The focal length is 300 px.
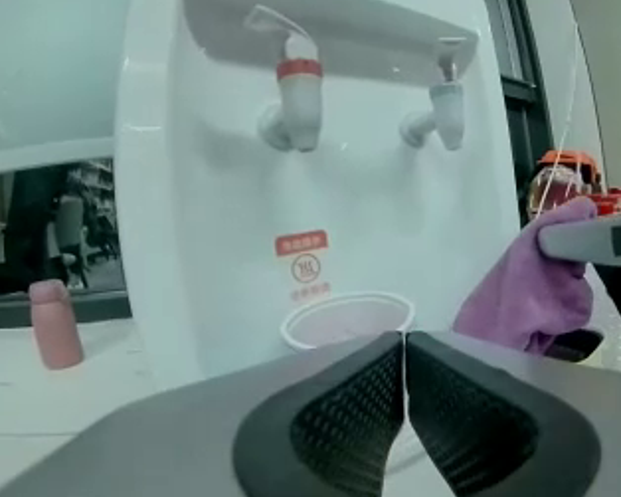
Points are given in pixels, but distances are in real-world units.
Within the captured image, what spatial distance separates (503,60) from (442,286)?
1.425 metres

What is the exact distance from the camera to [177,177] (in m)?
0.159

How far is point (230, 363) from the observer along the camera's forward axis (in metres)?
0.188

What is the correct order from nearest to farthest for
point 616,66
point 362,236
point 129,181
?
1. point 129,181
2. point 362,236
3. point 616,66

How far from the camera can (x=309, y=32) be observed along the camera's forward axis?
179mm

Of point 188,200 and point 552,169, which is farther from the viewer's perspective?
point 552,169

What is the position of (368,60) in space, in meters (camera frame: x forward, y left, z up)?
(0.197, -0.038, 0.143)

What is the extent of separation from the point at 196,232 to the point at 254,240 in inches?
1.32

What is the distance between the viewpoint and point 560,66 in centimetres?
87.3

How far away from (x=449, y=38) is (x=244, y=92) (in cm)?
17.7

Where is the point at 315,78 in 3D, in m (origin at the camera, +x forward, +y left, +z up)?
(0.137, 0.001, 0.085)

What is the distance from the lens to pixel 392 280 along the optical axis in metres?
0.220

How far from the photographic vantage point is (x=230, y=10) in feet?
0.510

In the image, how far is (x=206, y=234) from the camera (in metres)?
0.178

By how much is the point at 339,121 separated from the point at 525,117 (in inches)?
57.87

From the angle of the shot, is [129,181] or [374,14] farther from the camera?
[374,14]

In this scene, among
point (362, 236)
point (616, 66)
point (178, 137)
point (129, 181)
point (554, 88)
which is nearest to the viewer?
point (129, 181)

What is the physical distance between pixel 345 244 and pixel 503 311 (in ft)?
0.414

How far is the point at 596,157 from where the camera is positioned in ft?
2.765

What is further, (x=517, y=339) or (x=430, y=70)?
(x=430, y=70)

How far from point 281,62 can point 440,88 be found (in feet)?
0.351

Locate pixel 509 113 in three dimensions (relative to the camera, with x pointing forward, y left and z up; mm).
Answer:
(1176, -988, 670)

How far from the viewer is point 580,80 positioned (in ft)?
2.654
